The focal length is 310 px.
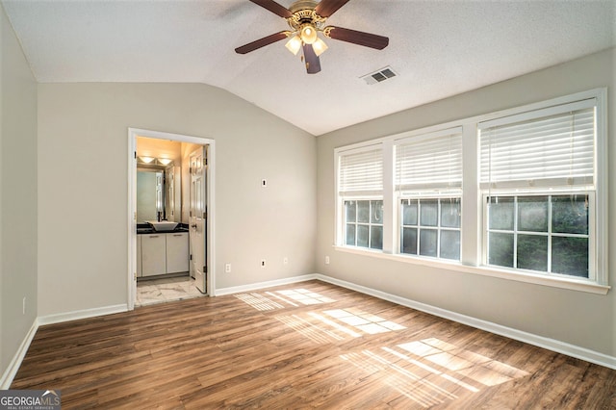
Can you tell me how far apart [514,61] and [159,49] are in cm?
339

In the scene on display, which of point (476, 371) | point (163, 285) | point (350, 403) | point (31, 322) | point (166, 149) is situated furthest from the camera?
point (166, 149)

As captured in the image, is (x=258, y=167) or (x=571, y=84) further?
(x=258, y=167)

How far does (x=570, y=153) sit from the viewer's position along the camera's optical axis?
275 centimetres

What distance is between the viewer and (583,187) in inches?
105

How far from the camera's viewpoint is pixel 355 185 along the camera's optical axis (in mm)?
4859

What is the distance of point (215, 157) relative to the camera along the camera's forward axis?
14.7 feet

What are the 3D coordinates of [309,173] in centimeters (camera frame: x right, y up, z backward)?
(3, 56, -551)

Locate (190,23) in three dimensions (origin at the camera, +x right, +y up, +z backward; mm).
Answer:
(-1029, 1583, -2680)

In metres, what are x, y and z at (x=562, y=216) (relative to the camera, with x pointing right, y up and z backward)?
(2.34, -0.10, -2.82)

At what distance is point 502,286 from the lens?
10.2 feet

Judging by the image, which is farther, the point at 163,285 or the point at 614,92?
the point at 163,285

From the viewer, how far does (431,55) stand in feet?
9.71

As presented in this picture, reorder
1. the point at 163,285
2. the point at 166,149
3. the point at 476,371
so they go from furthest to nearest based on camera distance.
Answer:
the point at 166,149, the point at 163,285, the point at 476,371

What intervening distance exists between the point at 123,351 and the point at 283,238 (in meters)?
2.82

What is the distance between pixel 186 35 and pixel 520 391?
3990mm

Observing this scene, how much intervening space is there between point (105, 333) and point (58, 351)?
432mm

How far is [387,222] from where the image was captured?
4.33 meters

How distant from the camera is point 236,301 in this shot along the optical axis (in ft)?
13.8

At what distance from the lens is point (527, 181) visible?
299cm

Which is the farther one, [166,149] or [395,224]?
[166,149]

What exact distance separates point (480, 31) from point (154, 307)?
182 inches

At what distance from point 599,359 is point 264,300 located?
347cm
